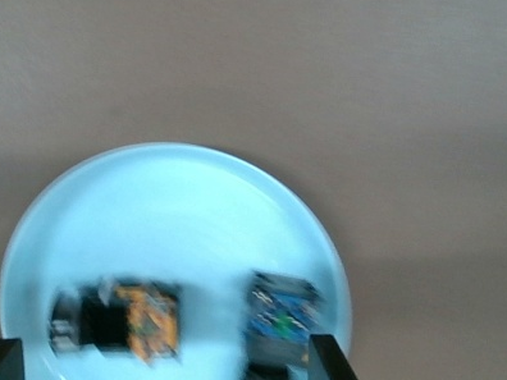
In a frame centered on the orange switch near <123, 316> with image x pointing right, is the x coordinate of the black-and-blue switch near <283, 311> negative or positive?
positive

Which side of the orange switch near <123, 316> is the inner side, facing the black-and-blue switch near <283, 311>, in the image, right or left?
right

